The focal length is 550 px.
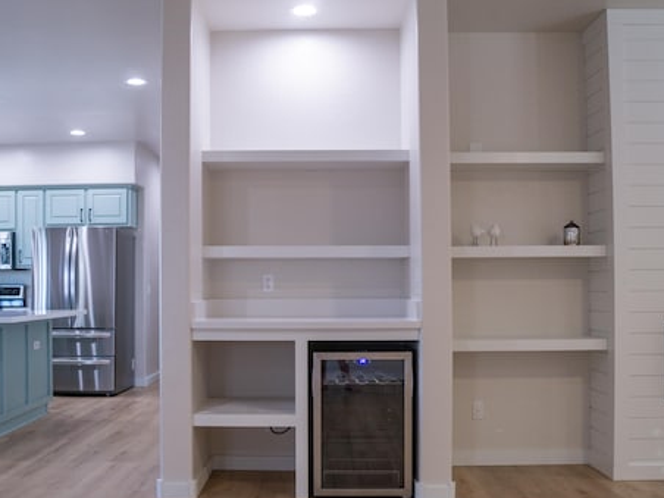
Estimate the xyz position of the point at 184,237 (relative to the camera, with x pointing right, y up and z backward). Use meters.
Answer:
(-0.78, 0.06, -2.90)

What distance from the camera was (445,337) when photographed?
2.92m

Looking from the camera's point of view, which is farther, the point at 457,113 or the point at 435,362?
the point at 457,113

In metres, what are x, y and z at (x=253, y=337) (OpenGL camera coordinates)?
(-0.42, -0.47, -2.93)

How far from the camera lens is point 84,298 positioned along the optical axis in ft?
18.6

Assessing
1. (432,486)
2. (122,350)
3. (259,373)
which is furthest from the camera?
(122,350)

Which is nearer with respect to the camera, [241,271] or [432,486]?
[432,486]

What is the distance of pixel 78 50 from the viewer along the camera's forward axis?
3.66 m

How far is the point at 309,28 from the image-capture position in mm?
3564

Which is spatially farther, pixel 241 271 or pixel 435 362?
pixel 241 271

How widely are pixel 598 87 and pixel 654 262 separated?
3.60ft

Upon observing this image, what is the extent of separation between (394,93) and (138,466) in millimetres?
2859

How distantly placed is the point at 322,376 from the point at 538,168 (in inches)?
74.0

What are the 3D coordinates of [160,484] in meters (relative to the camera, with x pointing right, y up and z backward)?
(-0.90, -1.24, -2.83)

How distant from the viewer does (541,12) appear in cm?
338

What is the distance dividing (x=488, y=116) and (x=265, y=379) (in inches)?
86.4

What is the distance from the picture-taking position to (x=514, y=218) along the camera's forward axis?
358cm

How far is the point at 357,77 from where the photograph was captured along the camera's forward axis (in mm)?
3588

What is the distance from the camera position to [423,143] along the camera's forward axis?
2.98 m

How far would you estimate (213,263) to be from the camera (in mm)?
3430

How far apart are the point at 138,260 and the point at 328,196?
354 cm

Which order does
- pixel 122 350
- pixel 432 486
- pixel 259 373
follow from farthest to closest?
pixel 122 350 → pixel 259 373 → pixel 432 486

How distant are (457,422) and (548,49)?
2449 millimetres
